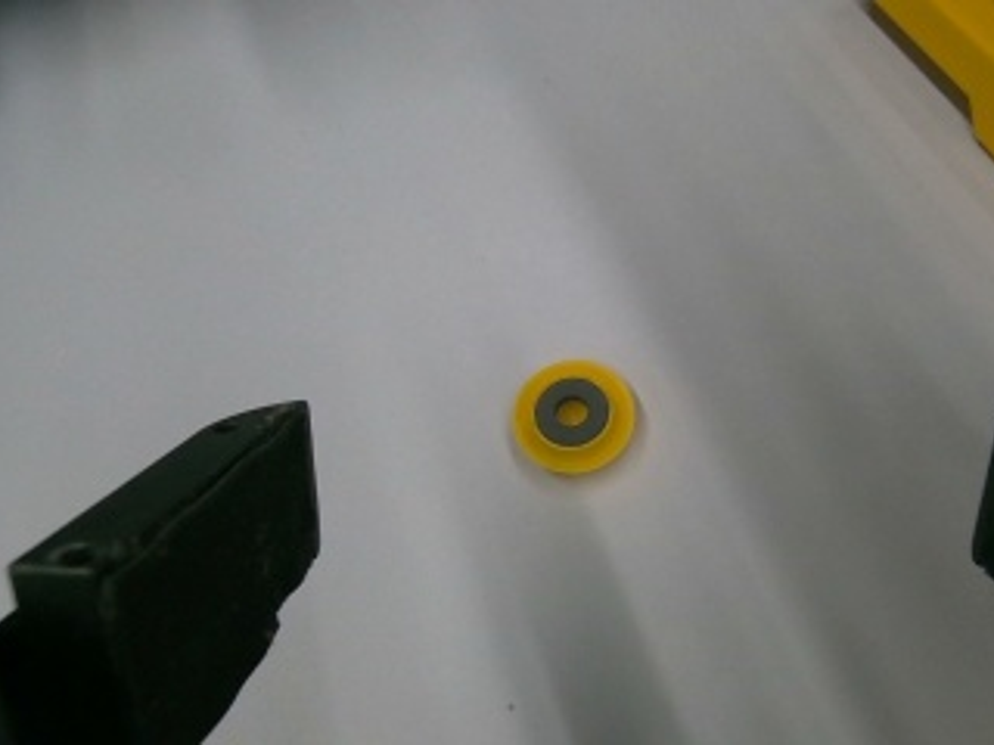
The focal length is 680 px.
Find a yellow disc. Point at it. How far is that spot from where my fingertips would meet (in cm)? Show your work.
Where the fingertips would meet: pixel (630, 411), depth ≈ 11.2 cm
Yellow disc: pixel (576, 426), depth ≈ 16.3 cm
Forward = object depth - fingertip depth = 16.3 - 11.2 = 5.1 cm
Right of the fingertips ≈ -0.9 cm
Down from the fingertips ≈ 0.7 cm
Straight-line distance = sqrt(forward^2 + right^2 + down^2) = sqrt(5.1^2 + (-0.9)^2 + 0.7^2) = 5.2 cm
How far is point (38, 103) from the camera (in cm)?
24.3
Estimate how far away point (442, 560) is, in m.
0.157
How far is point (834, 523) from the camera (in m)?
0.153
